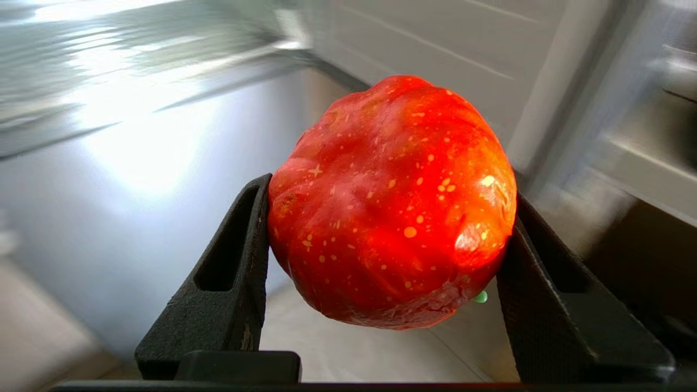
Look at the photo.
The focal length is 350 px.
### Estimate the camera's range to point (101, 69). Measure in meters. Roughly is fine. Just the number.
0.50

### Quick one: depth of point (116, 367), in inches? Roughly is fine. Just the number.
40

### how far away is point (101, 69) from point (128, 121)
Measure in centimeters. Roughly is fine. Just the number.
9

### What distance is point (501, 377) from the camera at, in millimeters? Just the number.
946

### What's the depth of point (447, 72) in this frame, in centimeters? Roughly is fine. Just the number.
39

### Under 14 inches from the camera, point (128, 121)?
No.

